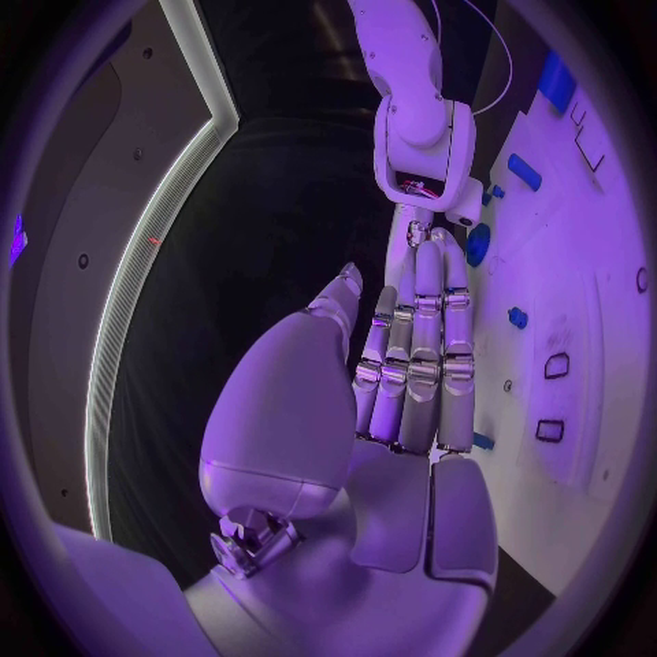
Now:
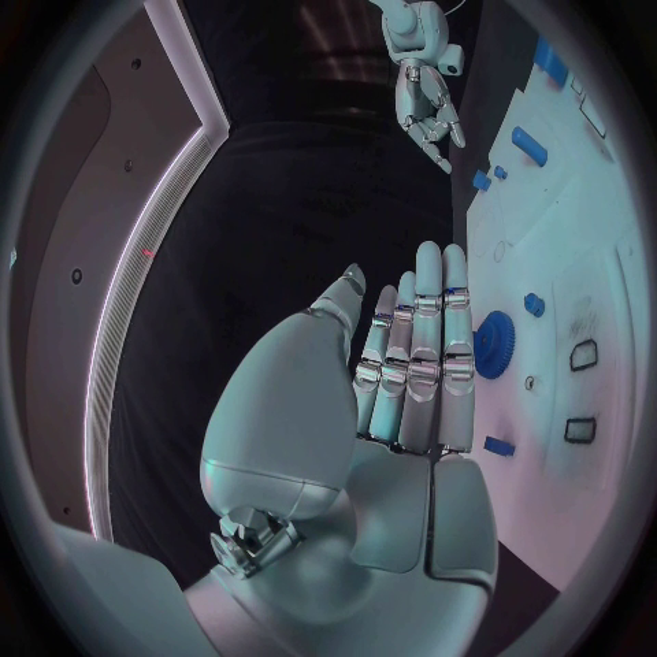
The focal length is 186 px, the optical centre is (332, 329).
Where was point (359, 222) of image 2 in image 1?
[363, 223]
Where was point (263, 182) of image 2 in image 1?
[271, 178]
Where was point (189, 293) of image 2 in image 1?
[195, 283]
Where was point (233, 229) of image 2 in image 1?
[240, 222]
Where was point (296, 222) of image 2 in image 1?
[302, 219]
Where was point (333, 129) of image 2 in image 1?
[341, 129]
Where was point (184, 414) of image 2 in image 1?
[186, 400]
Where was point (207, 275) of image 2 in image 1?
[213, 266]
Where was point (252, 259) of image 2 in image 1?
[258, 253]
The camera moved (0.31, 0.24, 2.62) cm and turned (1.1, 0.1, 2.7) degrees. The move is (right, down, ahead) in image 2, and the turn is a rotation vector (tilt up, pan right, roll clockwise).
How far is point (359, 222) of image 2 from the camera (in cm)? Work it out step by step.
In image 1: (363, 223)
Lens distortion: too large to triangulate
Estimated depth ≈ 69.1 cm
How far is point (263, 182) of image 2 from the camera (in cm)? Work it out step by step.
In image 1: (271, 178)
Lens distortion: too large to triangulate
Estimated depth ≈ 82.2 cm
